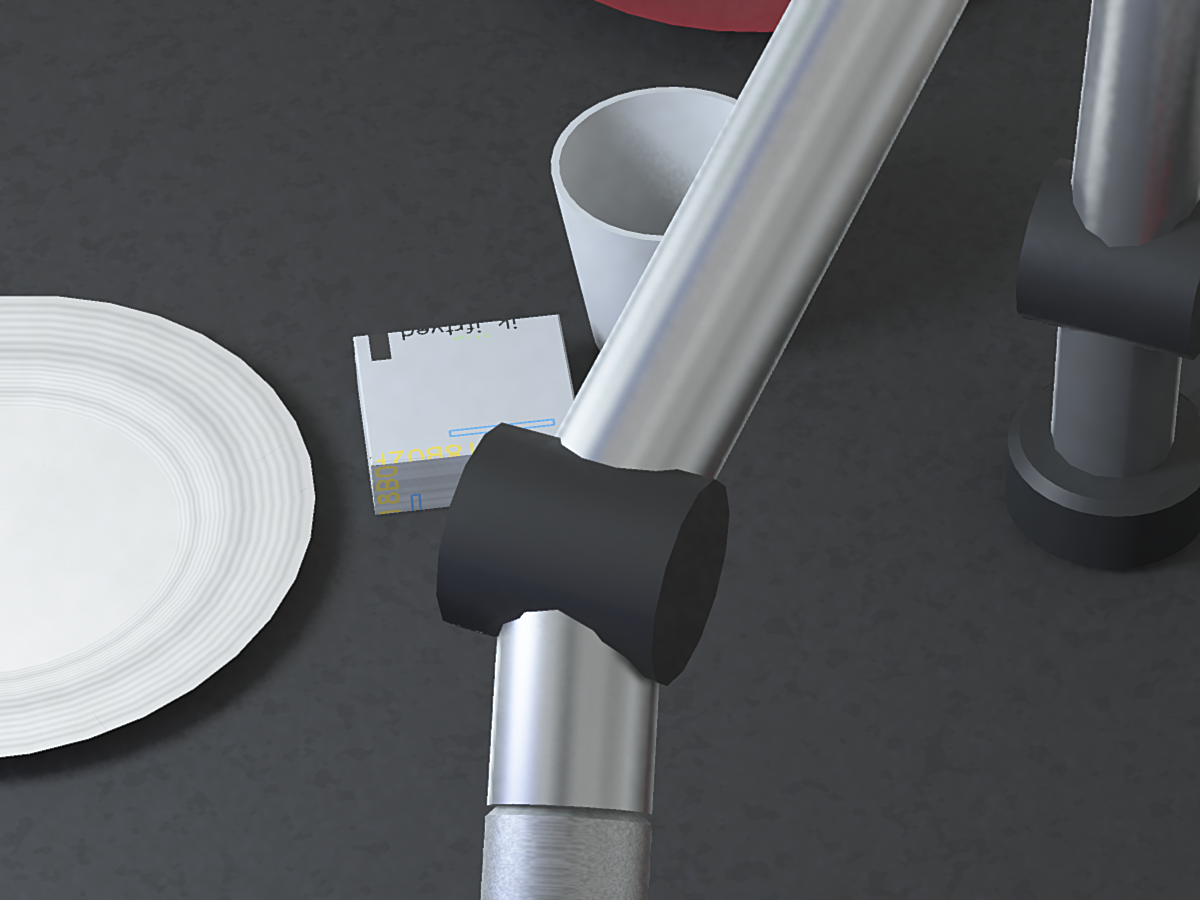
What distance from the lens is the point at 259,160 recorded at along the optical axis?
1.726 meters

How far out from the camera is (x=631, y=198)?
64.66 inches

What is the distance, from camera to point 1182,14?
4.606ft

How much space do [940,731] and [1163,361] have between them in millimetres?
153

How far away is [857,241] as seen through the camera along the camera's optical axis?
5.515 feet

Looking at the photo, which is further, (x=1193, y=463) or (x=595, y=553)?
(x=1193, y=463)

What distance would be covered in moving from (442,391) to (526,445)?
44.3cm

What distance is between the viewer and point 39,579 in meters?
1.552

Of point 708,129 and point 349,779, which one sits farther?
point 708,129

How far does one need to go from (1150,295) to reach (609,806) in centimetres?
40.9

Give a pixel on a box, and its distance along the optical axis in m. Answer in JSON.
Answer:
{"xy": [453, 400], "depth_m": 1.581}

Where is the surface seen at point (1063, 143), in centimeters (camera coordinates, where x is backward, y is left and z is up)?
(-172.1, -18.9, 12.5)

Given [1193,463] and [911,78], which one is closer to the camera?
[911,78]

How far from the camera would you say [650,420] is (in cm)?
114.4

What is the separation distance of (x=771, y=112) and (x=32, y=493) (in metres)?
0.498

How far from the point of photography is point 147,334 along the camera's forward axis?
1.632 metres

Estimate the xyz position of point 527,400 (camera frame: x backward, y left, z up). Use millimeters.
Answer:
(-1580, 27, 19)

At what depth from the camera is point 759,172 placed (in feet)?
3.833
